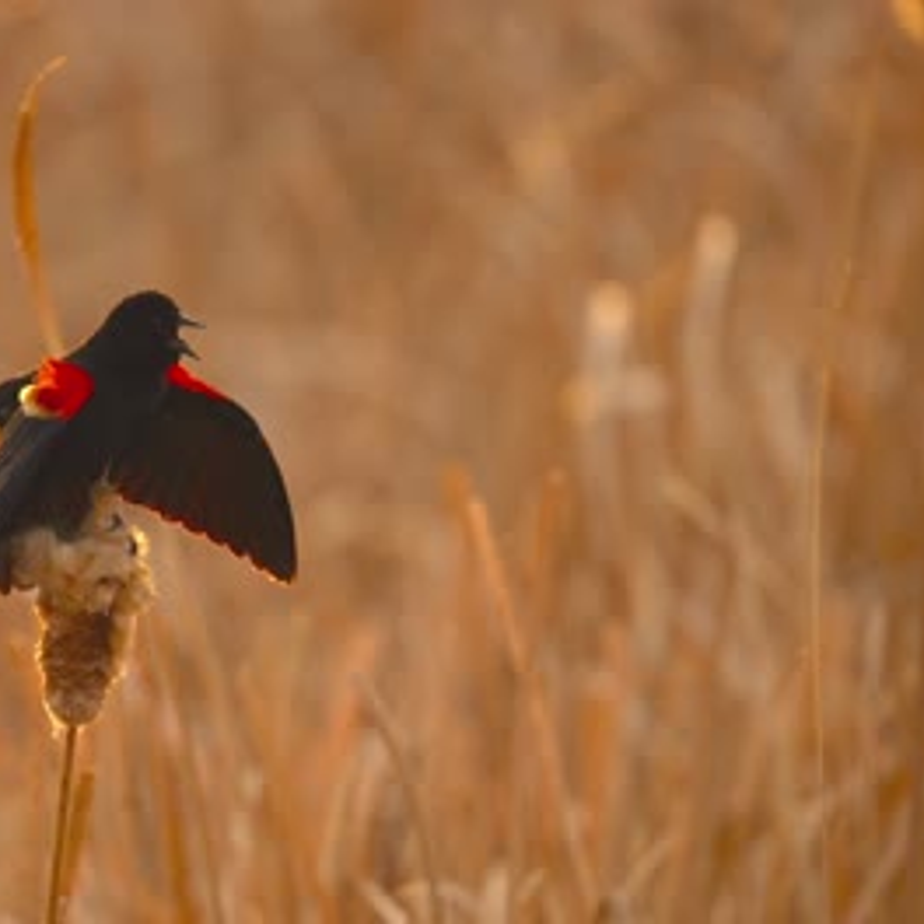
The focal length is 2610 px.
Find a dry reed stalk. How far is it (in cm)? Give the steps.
Pixel: (33, 208)
Edges: (33, 78), (50, 351)
Size in the image = √((50 - 33)² + (351 - 78)²) = 274 px
Physical size ≈ 13.9 cm
Depth = focal length · physical size / size in the image = 2610 · 13.9 / 274 = 132.4 cm
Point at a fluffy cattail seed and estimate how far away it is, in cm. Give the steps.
Pixel: (85, 603)
Edges: (71, 722), (99, 484)
Size in the image = √((99 - 71)² + (722 - 484)²) = 240 px
Physical size ≈ 10.8 cm
Depth = focal length · physical size / size in the image = 2610 · 10.8 / 240 = 117.5 cm
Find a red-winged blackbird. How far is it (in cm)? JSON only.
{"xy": [120, 449], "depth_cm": 123.8}
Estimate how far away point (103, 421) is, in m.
1.22
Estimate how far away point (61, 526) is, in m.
1.20
